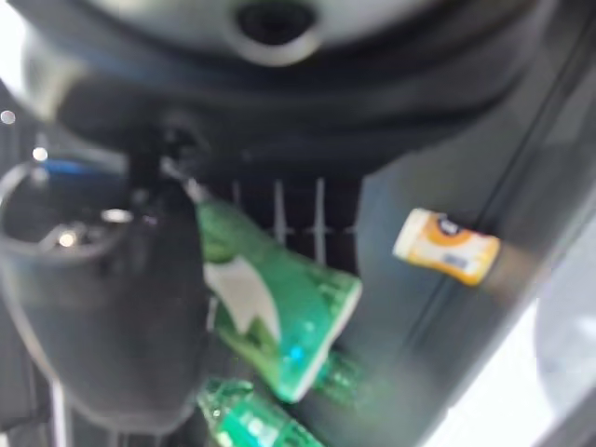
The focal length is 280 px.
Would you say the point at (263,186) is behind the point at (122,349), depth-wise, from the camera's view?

Yes.

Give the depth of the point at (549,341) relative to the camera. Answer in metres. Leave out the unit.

0.165

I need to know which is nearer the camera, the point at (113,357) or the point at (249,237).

point at (113,357)

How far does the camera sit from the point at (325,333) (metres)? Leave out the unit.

0.094

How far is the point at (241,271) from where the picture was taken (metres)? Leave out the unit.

0.093

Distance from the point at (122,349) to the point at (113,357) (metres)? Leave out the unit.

0.003

